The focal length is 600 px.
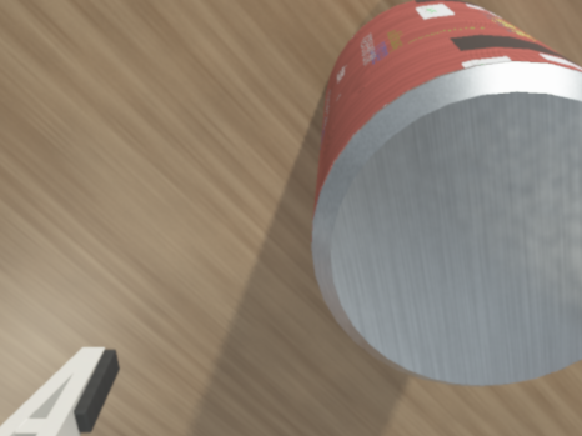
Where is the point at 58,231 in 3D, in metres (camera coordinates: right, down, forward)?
(-0.095, 0.006, 0.250)

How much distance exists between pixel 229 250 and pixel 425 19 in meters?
0.127

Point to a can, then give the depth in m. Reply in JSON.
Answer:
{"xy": [485, 199], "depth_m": 0.111}

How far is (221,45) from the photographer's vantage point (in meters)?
0.212

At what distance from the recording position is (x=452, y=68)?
4.25 inches

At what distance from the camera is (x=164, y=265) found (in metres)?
0.254

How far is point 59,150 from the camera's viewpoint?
0.234 metres

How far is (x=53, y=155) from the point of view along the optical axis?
23.5 cm

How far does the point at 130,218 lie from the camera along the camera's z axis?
0.245 metres

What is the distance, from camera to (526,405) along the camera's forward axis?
272mm

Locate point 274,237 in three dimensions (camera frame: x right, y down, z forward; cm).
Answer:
(-0.7, 0.8, 24.4)

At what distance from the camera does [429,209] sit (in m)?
0.113
